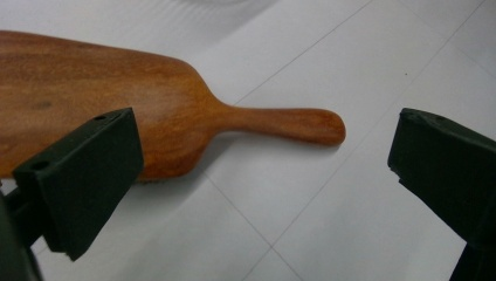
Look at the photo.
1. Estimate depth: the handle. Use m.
0.184 m
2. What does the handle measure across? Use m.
0.020 m
